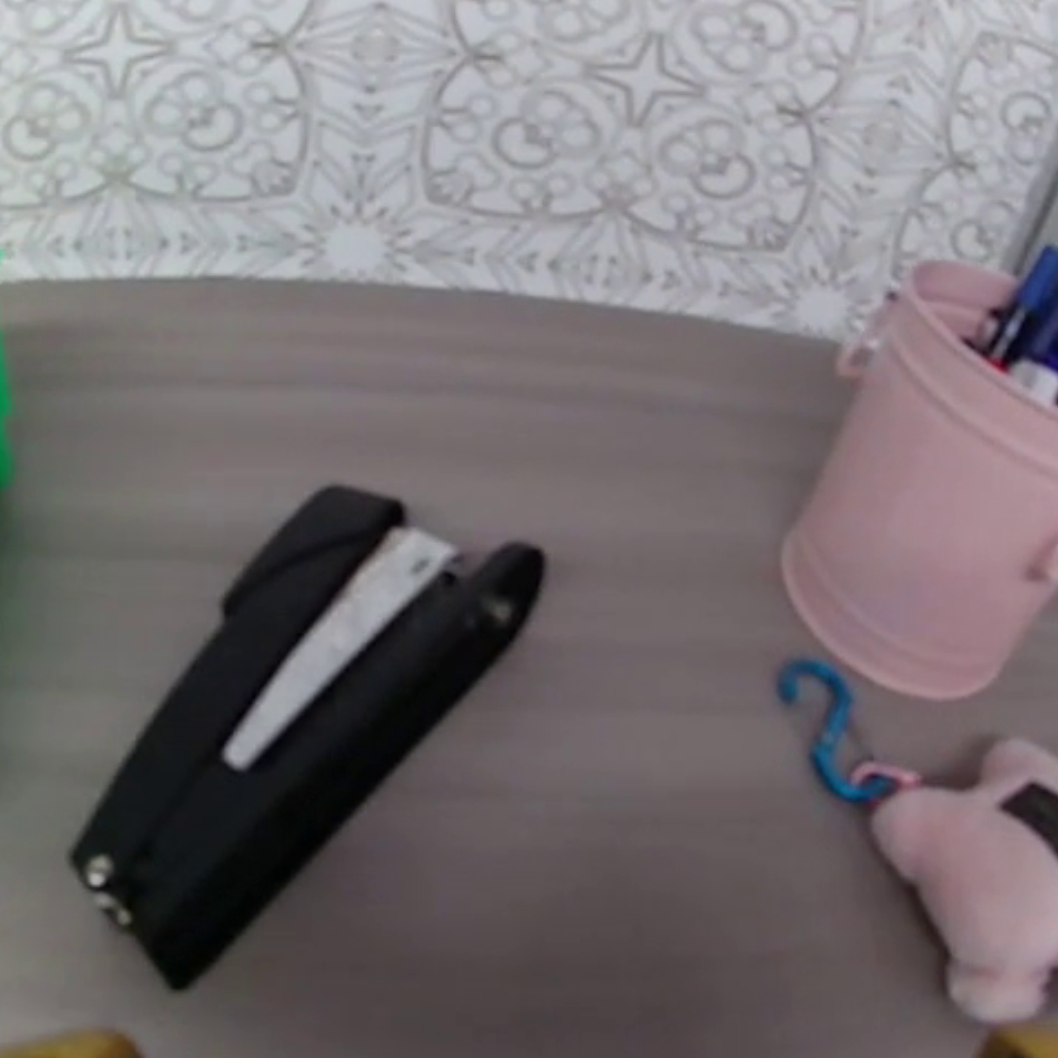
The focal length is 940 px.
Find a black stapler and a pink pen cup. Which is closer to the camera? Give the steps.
Black stapler: pixel (301, 725), depth ≈ 20.8 cm
Pink pen cup: pixel (947, 512), depth ≈ 25.0 cm
Comparison: 20.8 < 25.0
Answer: black stapler
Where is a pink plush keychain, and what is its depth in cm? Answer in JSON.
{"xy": [1039, 883], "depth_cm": 20.9}
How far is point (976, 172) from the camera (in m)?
0.406
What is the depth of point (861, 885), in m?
0.243
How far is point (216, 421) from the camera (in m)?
0.318
